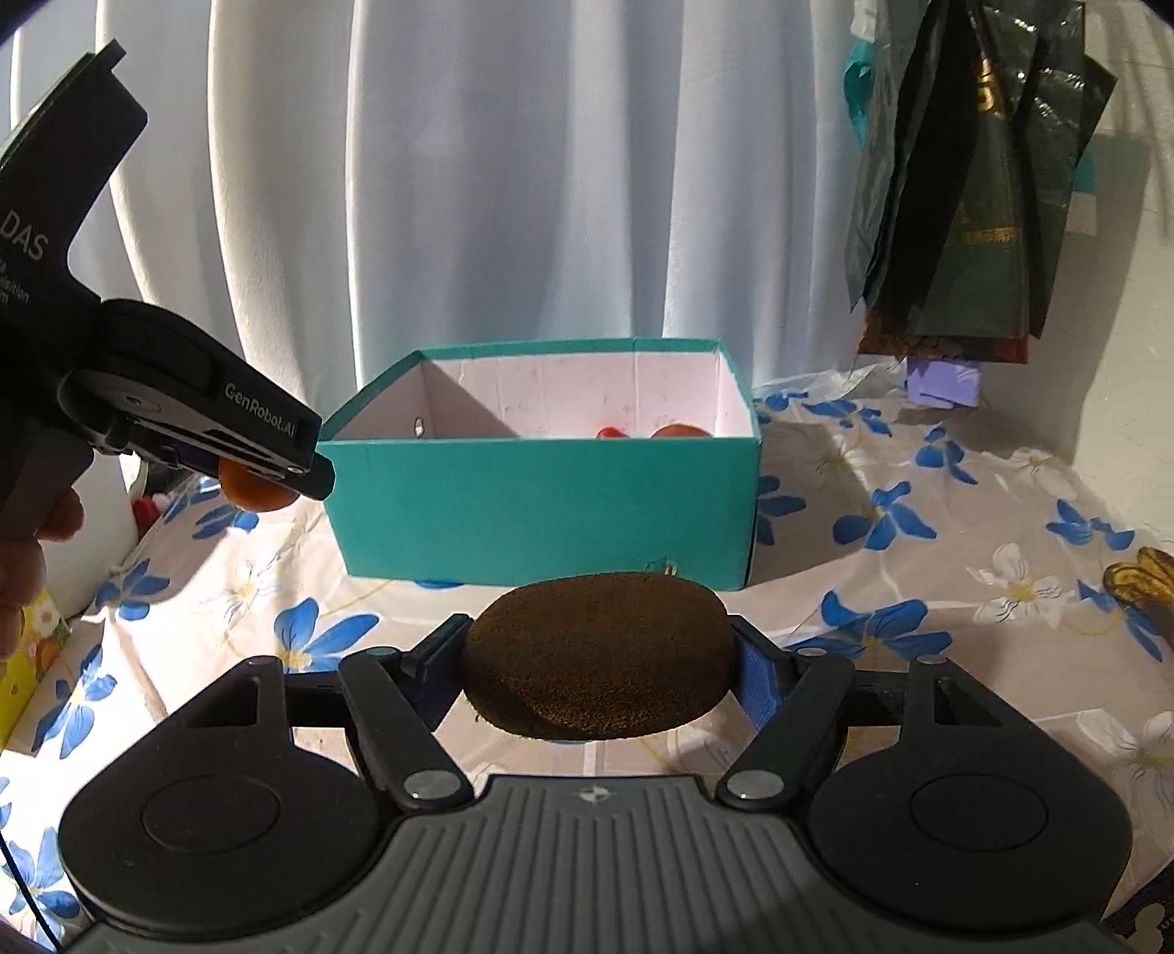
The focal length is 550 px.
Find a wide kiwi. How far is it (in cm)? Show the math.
Location: (599, 657)
Endpoints: (460, 668), (737, 646)
Size in pixels = sqrt((737 - 460)**2 + (668 - 646)**2) = 278 px
True size ~ 6.1 cm
Distance = focal length * true size / size in pixels = 550 * 6.1 / 278 = 12.1 cm
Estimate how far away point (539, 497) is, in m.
0.318
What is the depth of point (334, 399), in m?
0.564
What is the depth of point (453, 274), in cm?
52.2
